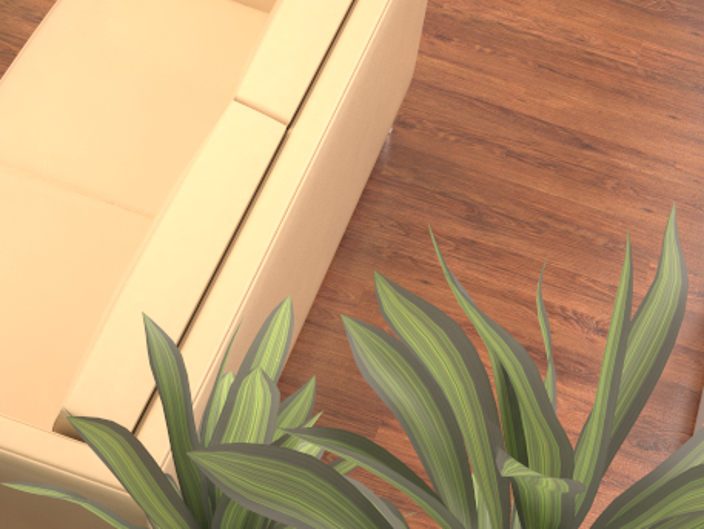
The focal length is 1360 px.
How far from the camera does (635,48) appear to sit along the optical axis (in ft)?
14.0

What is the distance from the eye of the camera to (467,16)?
427 centimetres

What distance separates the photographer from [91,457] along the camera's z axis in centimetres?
224

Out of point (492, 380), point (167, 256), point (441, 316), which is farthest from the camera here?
point (492, 380)

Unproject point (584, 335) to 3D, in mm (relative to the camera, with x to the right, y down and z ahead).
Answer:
(608, 185, 3533)

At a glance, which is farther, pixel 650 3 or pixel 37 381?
pixel 650 3

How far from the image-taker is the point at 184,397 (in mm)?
1638

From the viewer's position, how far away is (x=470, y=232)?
3.71m

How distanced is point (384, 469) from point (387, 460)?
0.07m

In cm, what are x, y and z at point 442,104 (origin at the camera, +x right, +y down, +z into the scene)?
(27, -46, 402)

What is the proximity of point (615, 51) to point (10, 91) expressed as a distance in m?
1.90

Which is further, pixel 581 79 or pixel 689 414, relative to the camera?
pixel 581 79

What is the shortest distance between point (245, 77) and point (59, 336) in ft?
2.17

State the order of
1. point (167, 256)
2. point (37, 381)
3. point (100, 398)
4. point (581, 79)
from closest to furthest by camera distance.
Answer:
point (100, 398) → point (167, 256) → point (37, 381) → point (581, 79)

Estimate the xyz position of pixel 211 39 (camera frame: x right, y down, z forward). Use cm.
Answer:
(-35, -55, 347)

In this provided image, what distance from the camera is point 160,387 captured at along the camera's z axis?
1.61 meters

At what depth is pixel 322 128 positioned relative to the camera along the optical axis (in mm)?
2777

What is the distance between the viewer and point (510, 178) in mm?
3860

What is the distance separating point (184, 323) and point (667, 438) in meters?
1.47

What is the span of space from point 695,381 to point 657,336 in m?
2.43

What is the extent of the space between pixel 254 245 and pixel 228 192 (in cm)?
12

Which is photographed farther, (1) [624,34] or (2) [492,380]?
(1) [624,34]

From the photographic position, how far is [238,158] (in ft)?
8.73
